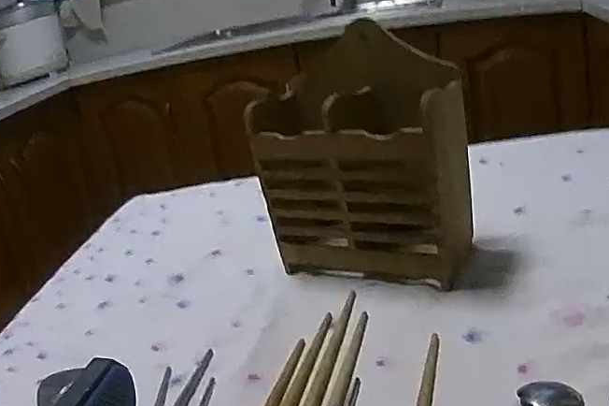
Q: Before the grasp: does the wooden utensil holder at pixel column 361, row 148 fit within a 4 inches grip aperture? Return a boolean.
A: False
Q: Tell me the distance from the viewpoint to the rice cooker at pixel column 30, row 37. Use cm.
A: 162.2 centimeters or so.
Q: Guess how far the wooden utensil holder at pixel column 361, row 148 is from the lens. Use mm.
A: I'd say 376 millimeters.
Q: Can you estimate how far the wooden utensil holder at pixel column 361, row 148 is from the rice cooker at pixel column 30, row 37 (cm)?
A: The distance is about 174.8 centimeters.
